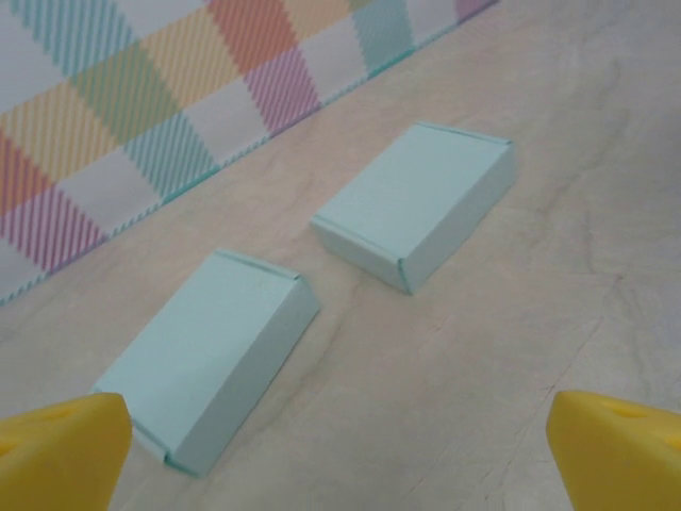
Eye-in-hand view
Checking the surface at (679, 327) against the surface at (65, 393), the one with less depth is the surface at (679, 327).
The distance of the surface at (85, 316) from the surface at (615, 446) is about 480 mm.
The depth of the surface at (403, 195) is 344 mm.
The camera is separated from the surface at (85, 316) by 437 mm.
